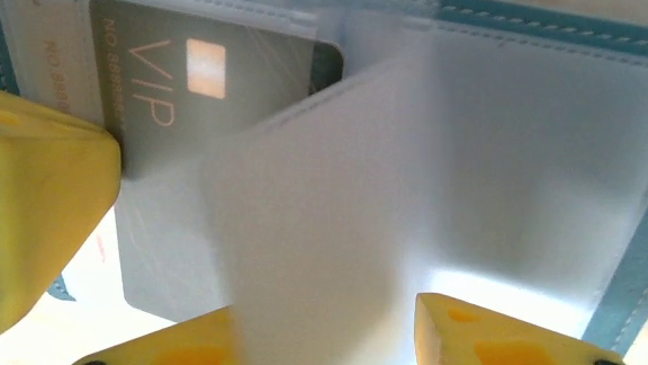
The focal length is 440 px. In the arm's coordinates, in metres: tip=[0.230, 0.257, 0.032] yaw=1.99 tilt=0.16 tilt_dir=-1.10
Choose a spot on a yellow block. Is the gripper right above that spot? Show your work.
Yellow block: at (53, 163)
Where the gripper would land: (353, 298)
Gap right in the image ≈ -0.053 m
Gap up in the image ≈ 0.036 m
Image right, in the arm's axes = (cos(yaw), sin(yaw)) = (cos(1.99), sin(1.99)) = (-0.407, 0.913)
Image up, in the arm's axes = (-sin(yaw), cos(yaw)) = (-0.913, -0.407)
Move = gap right · image right + gap up · image up = -0.053 · (-0.407, 0.913) + 0.036 · (-0.913, -0.407) = (-0.011, -0.063) m
New position = tip + move = (0.230, 0.257) + (-0.011, -0.063) = (0.219, 0.194) m
Length of the move = √((-0.011)² + (-0.063)²) = 0.064 m
Lined up (within 0.02 m)? 0.064 ≥ 0.02, so no
